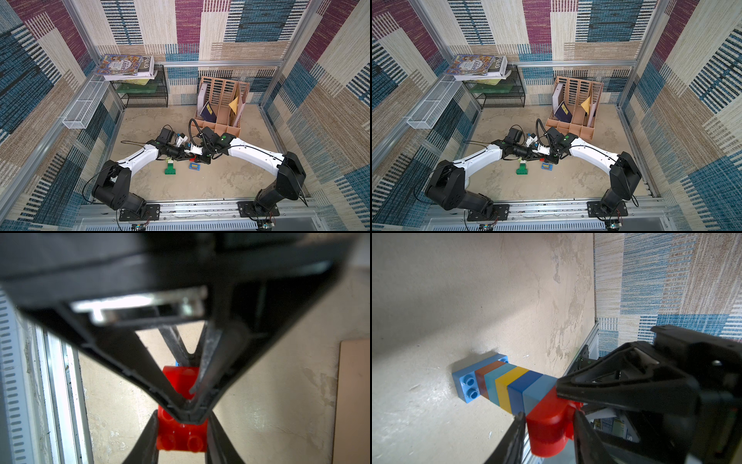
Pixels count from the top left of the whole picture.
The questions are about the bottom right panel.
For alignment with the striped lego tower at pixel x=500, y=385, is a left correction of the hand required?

Yes.

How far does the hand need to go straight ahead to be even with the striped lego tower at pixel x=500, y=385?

37 mm along the approach axis.

